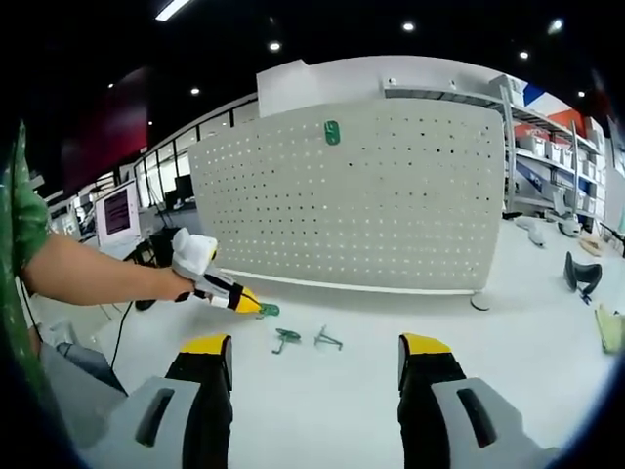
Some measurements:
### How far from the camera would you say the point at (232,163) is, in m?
~0.410 meters.

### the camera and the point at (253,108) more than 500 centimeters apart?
No.

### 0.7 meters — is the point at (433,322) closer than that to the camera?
Yes.

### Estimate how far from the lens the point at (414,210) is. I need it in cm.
~32.9 centimeters.

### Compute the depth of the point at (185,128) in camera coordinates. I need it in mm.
~3665 millimeters.

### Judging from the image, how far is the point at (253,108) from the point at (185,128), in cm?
~208.1 centimeters.

